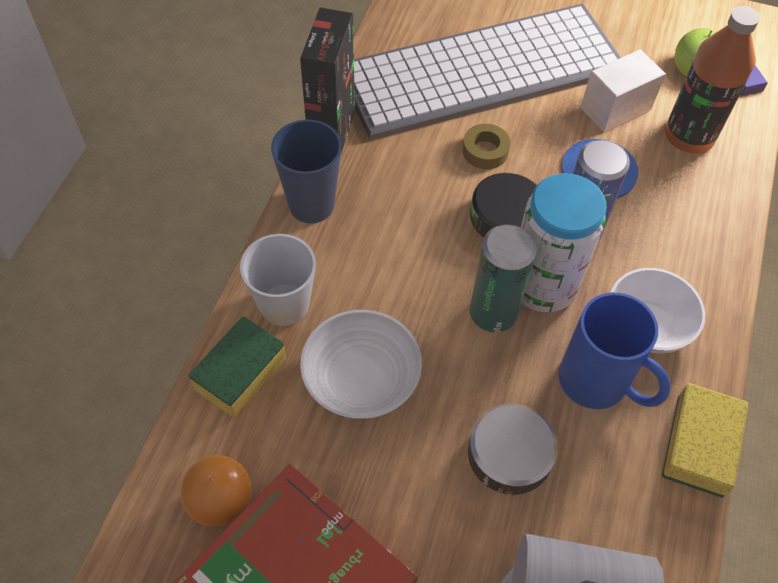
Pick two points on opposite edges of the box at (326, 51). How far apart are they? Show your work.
Actual size ≈ 12.8 cm
Endpoints: (326, 8), (328, 124)
Apparent size = √((328 − 326)² + (124 − 8)²) = 116 px
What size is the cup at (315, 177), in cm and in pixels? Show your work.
Actual size ≈ 11.5 cm
Endpoints: (298, 121), (328, 216)
Apparent size = √((328 − 298)² + (216 − 121)²) = 100 px
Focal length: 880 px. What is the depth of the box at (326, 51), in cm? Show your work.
Depth = focal length × actual size ÷ apparent size = 880 × 12.8 ÷ 116 = 97.1 cm
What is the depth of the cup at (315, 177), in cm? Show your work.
Depth = focal length × actual size ÷ apparent size = 880 × 11.5 ÷ 100 = 101.2 cm
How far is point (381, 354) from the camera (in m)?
0.933
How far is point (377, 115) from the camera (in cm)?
109.1
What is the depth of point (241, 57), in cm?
242.7
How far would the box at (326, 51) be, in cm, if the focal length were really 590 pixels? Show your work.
Depth = focal length × actual size ÷ apparent size = 590 × 12.8 ÷ 116 = 65.1 cm
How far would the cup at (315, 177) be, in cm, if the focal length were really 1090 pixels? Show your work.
Depth = focal length × actual size ÷ apparent size = 1090 × 11.5 ÷ 100 = 125.3 cm
